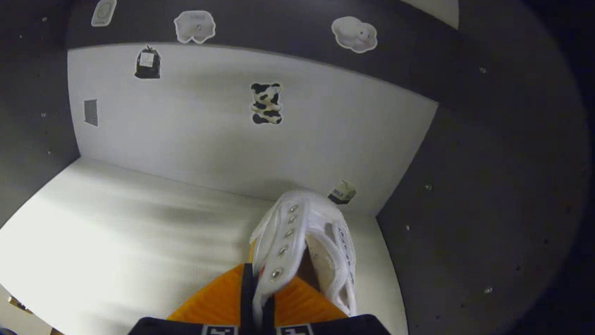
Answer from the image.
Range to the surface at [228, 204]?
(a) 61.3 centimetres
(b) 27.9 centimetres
(b)
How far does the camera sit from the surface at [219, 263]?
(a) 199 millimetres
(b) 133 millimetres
(a)
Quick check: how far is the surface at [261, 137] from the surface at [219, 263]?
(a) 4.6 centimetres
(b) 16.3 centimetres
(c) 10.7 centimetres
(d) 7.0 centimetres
(b)
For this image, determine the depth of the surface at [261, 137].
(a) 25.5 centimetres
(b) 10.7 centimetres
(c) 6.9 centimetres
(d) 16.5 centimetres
(a)
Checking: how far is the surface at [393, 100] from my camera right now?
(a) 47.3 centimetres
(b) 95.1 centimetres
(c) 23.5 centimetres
(c)
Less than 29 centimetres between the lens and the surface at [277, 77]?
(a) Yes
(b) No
(a)
